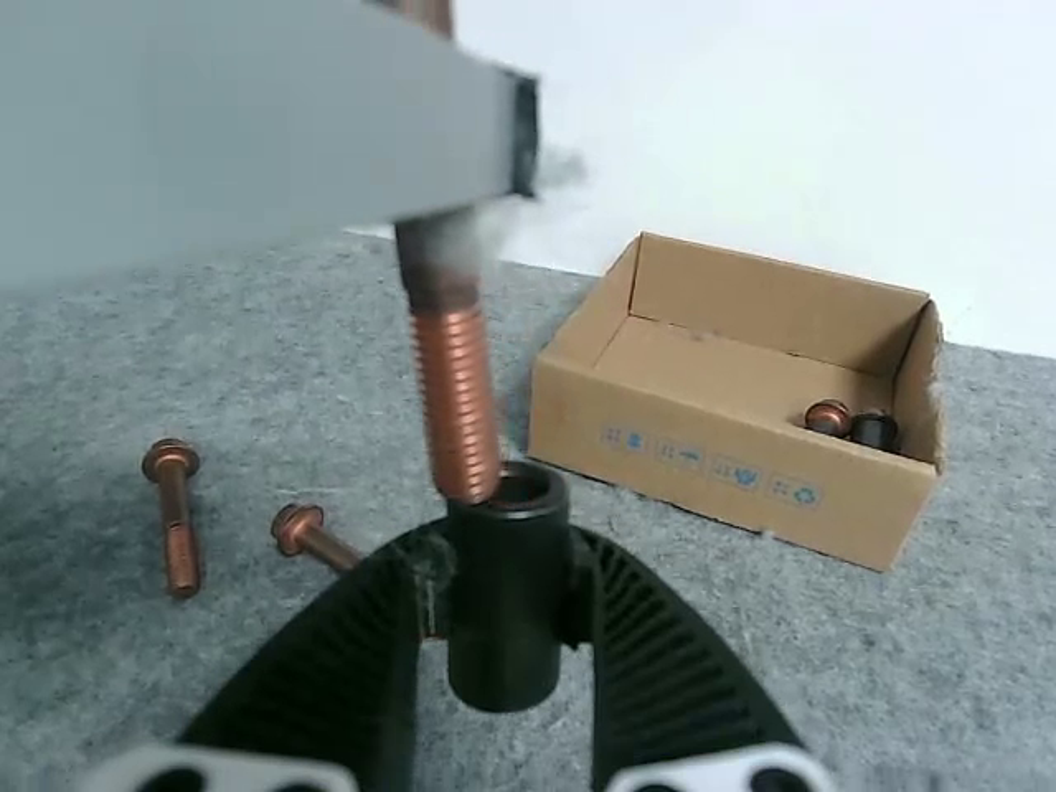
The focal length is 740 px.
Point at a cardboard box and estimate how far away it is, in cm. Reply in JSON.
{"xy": [726, 469], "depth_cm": 28.5}
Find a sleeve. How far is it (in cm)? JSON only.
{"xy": [500, 645], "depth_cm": 11.1}
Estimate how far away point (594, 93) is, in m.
0.423
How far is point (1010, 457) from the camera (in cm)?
34.6
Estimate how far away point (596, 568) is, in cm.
11.1
